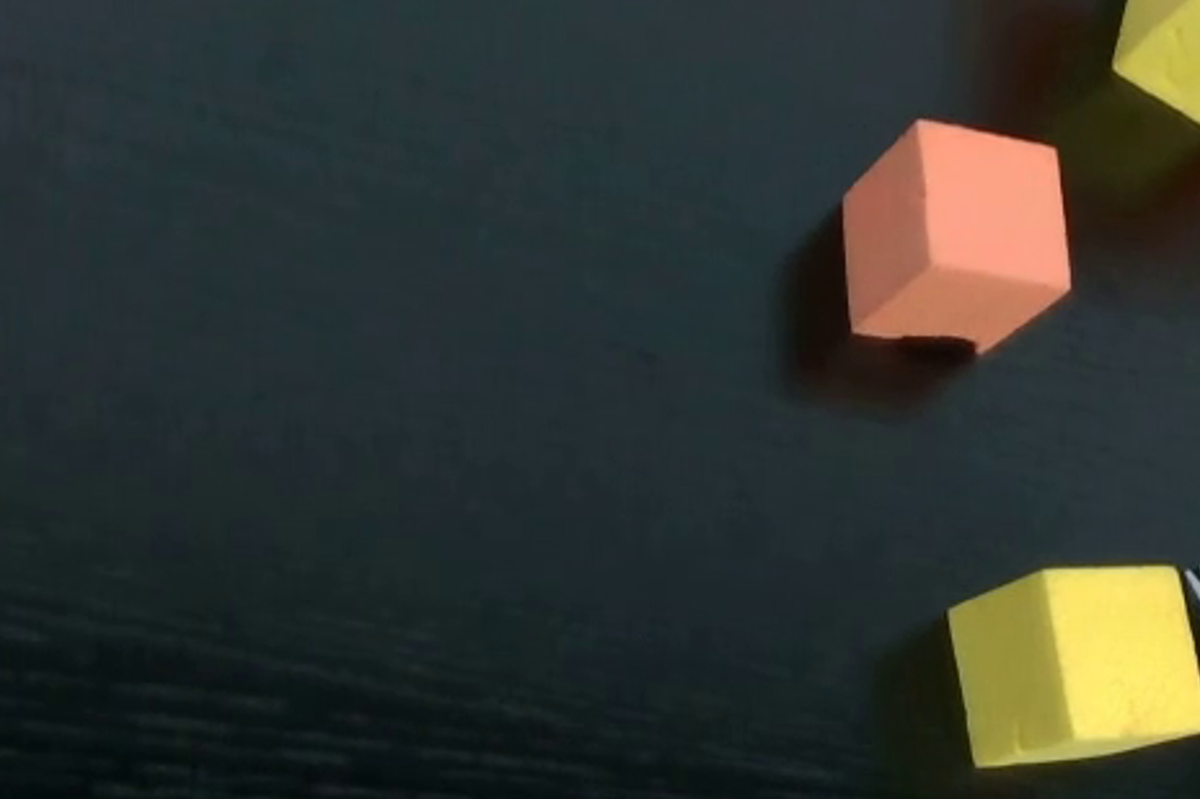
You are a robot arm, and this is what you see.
The real-world width of the orange cube at (955, 234) is close to 5 centimetres.
Straight-line distance, the yellow cube at (1077, 665) to the orange cube at (955, 234): 10 centimetres.
The camera is separated from the yellow cube at (1077, 665) by 32 centimetres.
